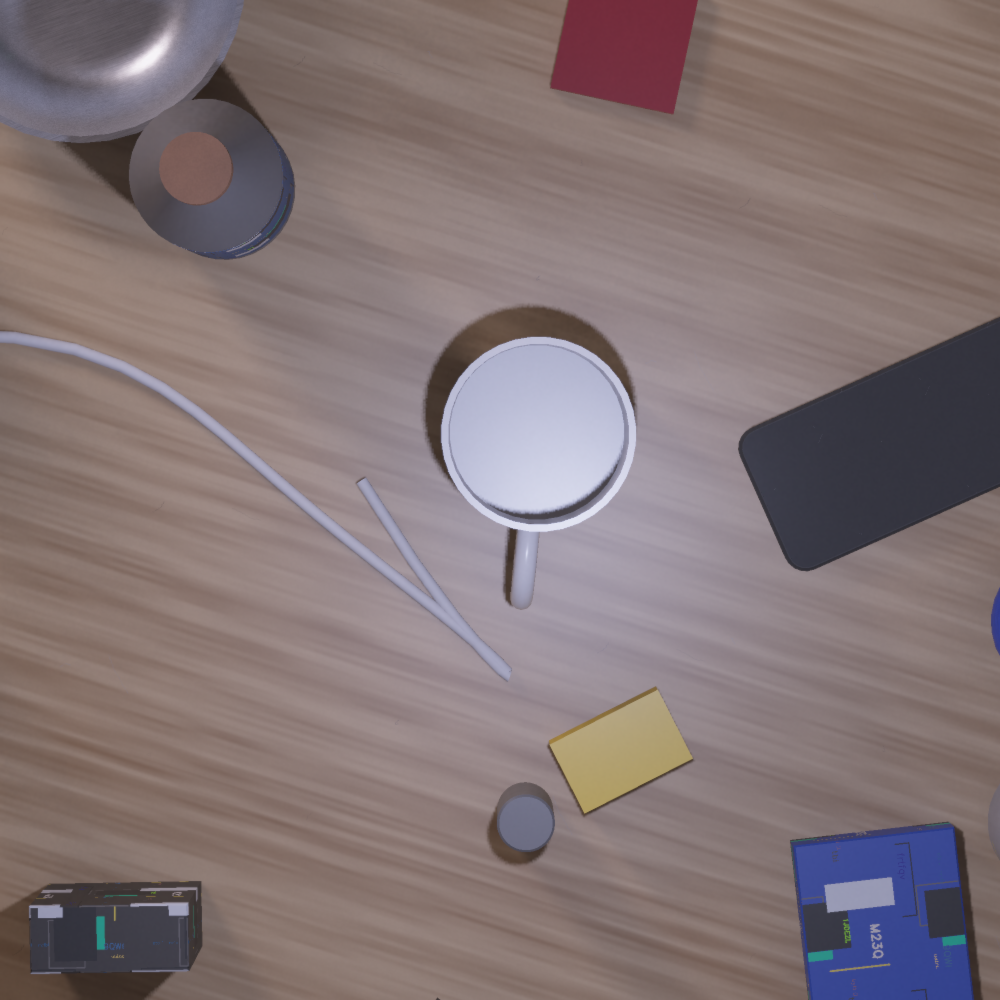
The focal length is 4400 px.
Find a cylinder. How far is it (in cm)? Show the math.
Position in the image: (525, 817)
Opposite edges: (497, 817), (553, 817)
Size in pixels = 553 - 497 = 56 px
True size ~ 2.5 cm
Depth = focal length * true size / size in pixels = 4400 * 2.5 / 56 = 196.4 cm
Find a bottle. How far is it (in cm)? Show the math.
Position in the image: (211, 179)
Opposite edges: (158, 234), (264, 128)
Size in pixels = sqrt((264 - 158)**2 + (234 - 128)**2) = 150 px
True size ~ 6.4 cm
Depth = focal length * true size / size in pixels = 4400 * 6.4 / 150 = 187.7 cm
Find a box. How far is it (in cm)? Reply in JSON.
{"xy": [116, 927], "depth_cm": 193.8}
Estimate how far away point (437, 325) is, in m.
2.020
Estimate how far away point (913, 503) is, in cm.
201.4
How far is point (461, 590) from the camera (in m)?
2.023
